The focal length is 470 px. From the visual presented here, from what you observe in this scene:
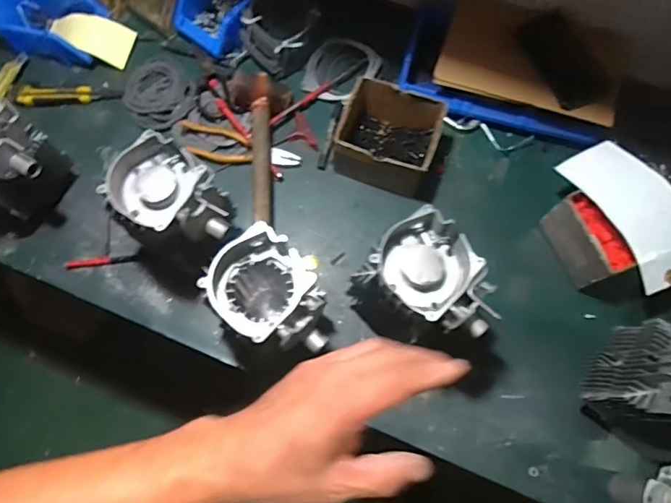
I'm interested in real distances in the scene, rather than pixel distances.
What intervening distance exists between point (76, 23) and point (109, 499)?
875mm

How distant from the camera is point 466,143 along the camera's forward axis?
0.841 m

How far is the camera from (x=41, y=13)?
0.885 metres

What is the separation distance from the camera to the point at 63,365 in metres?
1.377

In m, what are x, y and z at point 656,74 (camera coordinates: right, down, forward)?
(0.574, -0.317, 0.859)

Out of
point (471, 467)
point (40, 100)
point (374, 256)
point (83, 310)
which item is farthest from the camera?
point (83, 310)

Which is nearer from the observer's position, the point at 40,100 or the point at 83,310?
the point at 40,100

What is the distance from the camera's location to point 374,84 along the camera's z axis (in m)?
0.770

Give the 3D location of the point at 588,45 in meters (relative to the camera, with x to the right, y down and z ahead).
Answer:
(0.441, -0.358, 0.832)

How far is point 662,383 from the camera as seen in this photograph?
554mm

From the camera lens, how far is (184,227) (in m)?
0.558

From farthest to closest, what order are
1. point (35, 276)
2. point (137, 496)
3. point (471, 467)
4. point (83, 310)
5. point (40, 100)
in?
point (83, 310)
point (40, 100)
point (35, 276)
point (471, 467)
point (137, 496)

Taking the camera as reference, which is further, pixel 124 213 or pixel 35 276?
pixel 35 276

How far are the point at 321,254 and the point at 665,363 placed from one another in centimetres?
47.8

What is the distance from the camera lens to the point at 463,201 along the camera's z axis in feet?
2.651

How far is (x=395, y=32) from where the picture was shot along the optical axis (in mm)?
958

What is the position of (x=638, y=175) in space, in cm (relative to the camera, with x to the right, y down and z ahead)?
(44.6, -11.1, 70.7)

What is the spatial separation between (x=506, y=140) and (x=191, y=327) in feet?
2.069

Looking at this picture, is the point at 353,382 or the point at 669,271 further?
the point at 669,271

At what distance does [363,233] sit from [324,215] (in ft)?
0.239

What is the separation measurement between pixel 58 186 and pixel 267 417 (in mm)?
680

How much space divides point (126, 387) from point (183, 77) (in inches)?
40.01

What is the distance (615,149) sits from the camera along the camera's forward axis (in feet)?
2.374
